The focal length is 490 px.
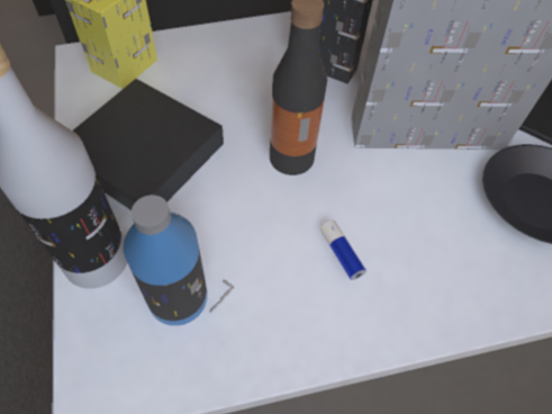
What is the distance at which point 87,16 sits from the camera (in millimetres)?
622

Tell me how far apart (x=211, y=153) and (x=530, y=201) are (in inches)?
15.75

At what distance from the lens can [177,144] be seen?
0.609 meters

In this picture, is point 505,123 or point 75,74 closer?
point 505,123

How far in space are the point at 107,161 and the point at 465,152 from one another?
18.26 inches

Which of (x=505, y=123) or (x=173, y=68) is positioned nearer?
(x=505, y=123)

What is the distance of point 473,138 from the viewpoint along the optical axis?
652 millimetres

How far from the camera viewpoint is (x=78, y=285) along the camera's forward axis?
1.765 ft

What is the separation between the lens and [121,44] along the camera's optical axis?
0.660 meters

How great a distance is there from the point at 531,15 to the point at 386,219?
261 millimetres

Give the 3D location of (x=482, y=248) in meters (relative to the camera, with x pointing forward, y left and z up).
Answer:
(0.591, -0.239, -0.047)

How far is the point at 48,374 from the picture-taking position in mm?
858

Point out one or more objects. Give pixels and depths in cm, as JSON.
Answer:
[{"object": "plate", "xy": [546, 195], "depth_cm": 63.0}, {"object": "battery", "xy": [343, 250], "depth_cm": 55.8}, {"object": "bottle", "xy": [298, 91], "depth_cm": 51.6}]

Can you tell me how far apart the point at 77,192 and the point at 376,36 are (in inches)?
14.09

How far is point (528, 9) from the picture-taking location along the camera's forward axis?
19.29 inches

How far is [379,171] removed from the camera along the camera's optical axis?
64.6 cm

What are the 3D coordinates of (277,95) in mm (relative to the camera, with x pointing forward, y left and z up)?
(534, -1, 122)
